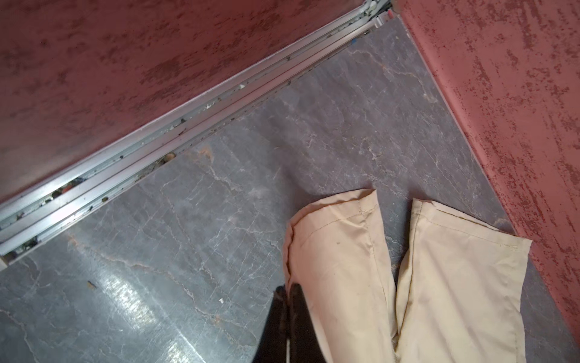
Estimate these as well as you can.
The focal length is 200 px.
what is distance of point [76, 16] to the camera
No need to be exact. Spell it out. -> twelve centimetres
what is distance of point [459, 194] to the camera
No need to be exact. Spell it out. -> thirty-eight centimetres
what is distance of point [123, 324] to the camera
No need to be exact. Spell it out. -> twenty-one centimetres
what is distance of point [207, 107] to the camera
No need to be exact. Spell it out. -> twenty-eight centimetres
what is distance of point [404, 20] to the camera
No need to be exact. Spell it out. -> forty centimetres
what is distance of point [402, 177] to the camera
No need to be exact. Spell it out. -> thirty-four centimetres
